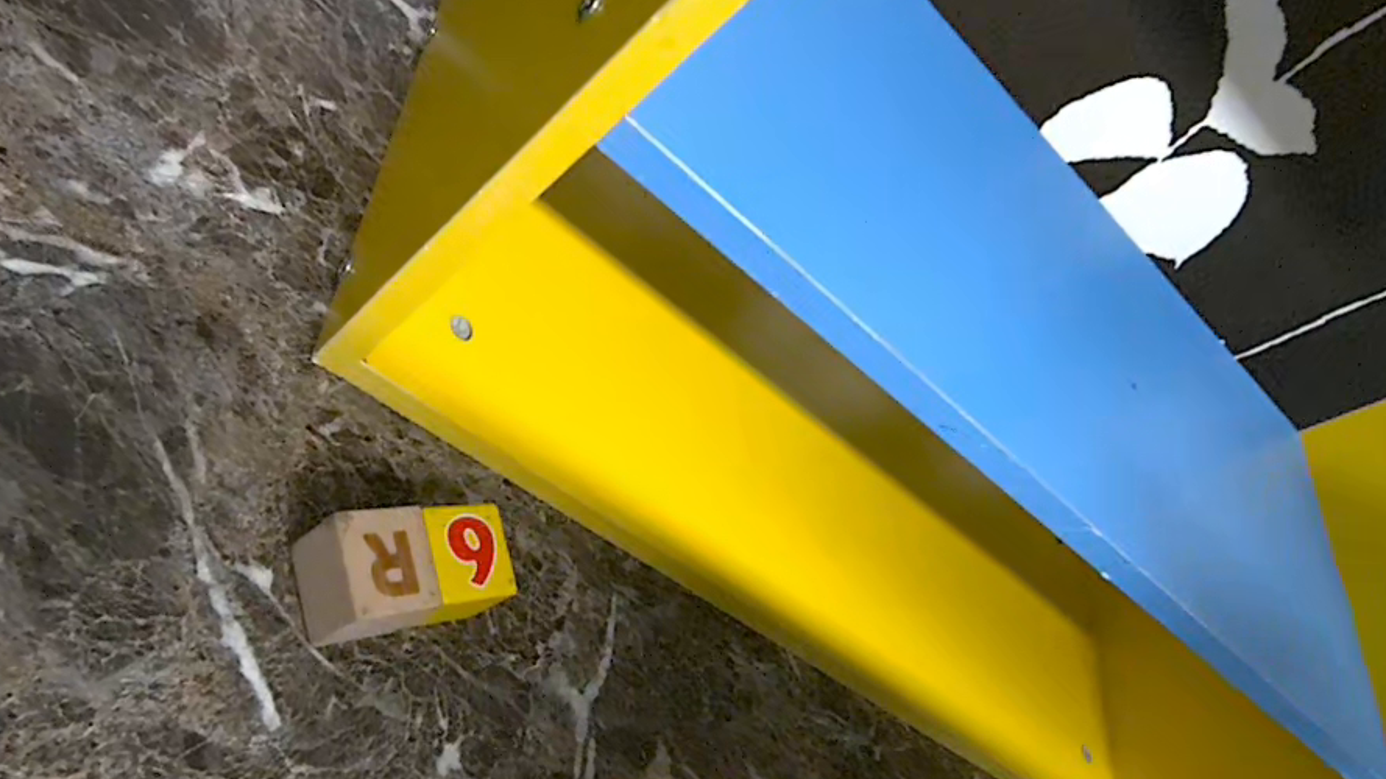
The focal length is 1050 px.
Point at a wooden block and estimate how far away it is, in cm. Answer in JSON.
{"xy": [413, 564], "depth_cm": 30.6}
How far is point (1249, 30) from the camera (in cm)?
53.4
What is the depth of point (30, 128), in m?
0.305
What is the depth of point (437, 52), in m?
0.401
